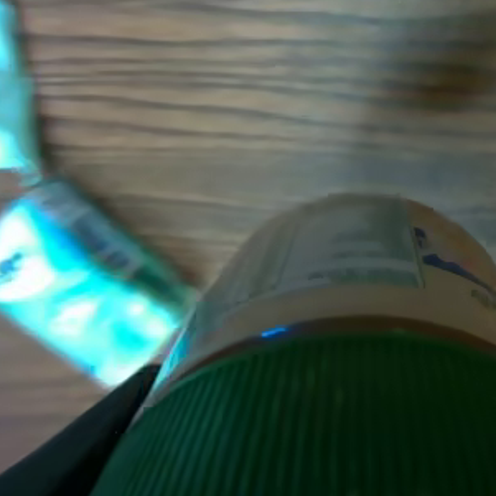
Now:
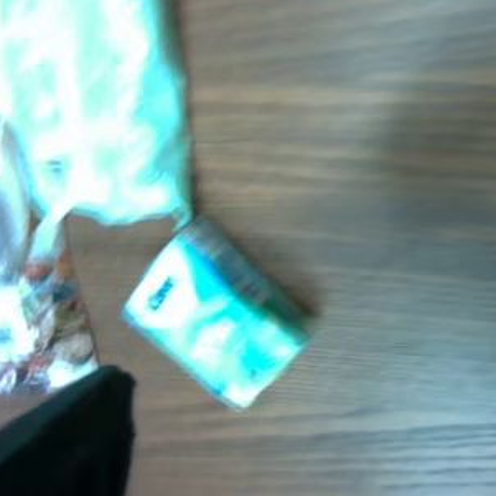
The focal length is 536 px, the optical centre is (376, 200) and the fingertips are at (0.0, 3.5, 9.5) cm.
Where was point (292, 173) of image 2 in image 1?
[159, 124]
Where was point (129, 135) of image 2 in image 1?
out of view
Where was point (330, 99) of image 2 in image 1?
[193, 33]
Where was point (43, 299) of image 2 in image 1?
out of view
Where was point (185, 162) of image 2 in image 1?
[25, 109]
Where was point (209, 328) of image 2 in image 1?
[71, 301]
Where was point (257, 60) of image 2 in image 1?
out of view
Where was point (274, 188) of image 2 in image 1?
[139, 142]
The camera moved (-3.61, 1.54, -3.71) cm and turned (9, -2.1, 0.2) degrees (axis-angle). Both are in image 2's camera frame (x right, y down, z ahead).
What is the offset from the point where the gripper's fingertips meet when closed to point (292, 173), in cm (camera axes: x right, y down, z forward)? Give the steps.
Same point in image 1: (159, 124)
Lens distortion: small
Without the rotation = (159, 124) rotated by (-9, 2.1, -0.2) degrees = (183, 210)
Parallax in x = 183 - 292 = -109 px
Pixels from centre = 183 - 376 = -193 px
Depth = (focal length × move right - pixels from centre × move ahead) / parallax = (536 × (-3.61) - (-193) × (-3.71)) / (-109) = (-1934.96 - 716.03) / (-109) = -2650.99 / (-109) = 24.3 cm
Right of the camera = (x - centre x) × depth / focal length = (292 - 376) × 24.3 / 536 = -3.8 cm
Down from the camera = (y - centre y) × depth / focal length = (173 - 200) × 24.3 / 536 = -1.2 cm
Offset = (right, down, depth) - fingertips = (-3.8, -1.2, 24.3) - (0.0, 3.5, 9.5) = (-3.8, -4.7, 14.8) cm
Would closing now pinch that exact spot? no
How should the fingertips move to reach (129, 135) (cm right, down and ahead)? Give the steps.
Same point in image 1: out of view, so can't triangulate
Estimated depth ≈ 22.3 cm
Right of the camera = (x - centre x) × depth / focal length = (129 - 376) × 22.3 / 536 = -10.3 cm
Down from the camera = (y - centre y) × depth / focal length = (135 - 200) × 22.3 / 536 = -2.7 cm
Offset = (right, down, depth) - fingertips = (-10.3, -2.7, 22.3) - (0.0, 3.5, 9.5) = (-10.3, -6.2, 12.8) cm
Would closing now pinch that exact spot? no
